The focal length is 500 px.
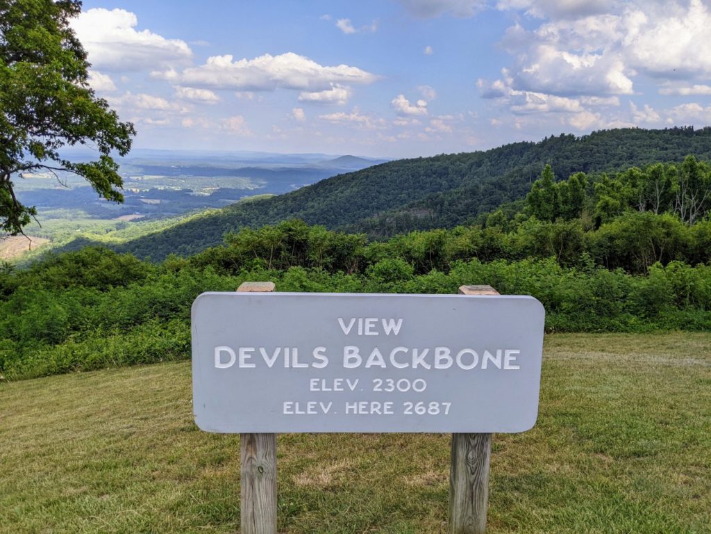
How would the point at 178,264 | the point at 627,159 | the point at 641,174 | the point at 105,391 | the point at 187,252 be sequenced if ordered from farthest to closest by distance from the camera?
the point at 627,159 > the point at 187,252 > the point at 641,174 > the point at 178,264 > the point at 105,391

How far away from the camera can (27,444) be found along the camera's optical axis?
450cm

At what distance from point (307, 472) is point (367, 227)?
53.4 m

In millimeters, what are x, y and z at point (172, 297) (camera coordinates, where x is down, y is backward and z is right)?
(635, -10586, -3849)

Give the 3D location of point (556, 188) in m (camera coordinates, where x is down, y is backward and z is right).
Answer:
(-5.56, -35.53, 14.19)

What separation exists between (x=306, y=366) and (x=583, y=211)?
34227 mm

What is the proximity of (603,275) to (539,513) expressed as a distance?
9232 millimetres

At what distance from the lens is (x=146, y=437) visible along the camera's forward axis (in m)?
4.24

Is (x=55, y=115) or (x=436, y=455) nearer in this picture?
(x=436, y=455)

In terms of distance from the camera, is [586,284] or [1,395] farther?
[586,284]

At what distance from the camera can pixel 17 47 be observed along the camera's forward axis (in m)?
9.42

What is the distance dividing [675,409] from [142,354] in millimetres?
7424

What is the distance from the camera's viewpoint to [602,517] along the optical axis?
2.70 m

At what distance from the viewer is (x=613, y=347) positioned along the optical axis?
320 inches

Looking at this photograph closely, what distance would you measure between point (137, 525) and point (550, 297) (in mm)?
9299

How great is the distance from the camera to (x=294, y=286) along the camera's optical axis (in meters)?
10.5

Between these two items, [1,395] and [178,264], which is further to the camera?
[178,264]

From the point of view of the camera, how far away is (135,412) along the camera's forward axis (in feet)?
17.0

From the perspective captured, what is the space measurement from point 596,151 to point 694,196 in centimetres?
4959

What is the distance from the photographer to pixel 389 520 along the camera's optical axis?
280cm

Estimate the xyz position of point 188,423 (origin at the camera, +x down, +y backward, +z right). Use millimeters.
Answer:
(1415, -4566, -1515)

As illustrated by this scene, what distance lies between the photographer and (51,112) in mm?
9344

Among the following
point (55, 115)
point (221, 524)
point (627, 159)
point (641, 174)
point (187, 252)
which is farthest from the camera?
point (627, 159)
